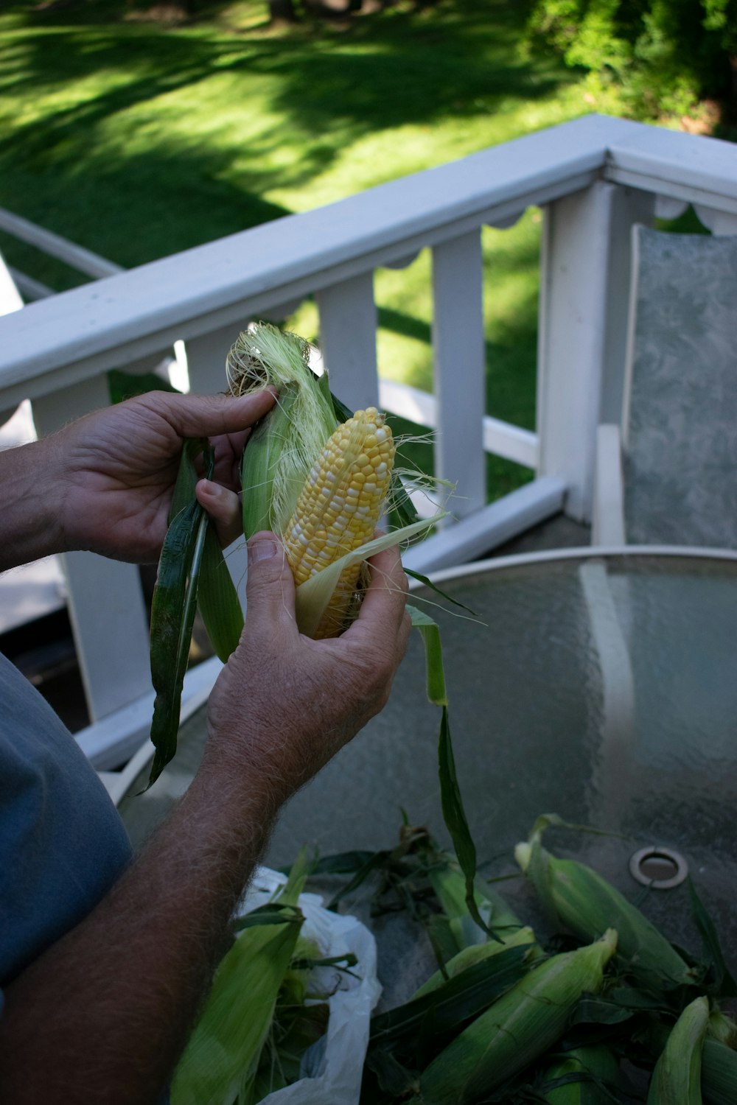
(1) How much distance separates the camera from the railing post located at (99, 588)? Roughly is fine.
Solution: approx. 2.5 m
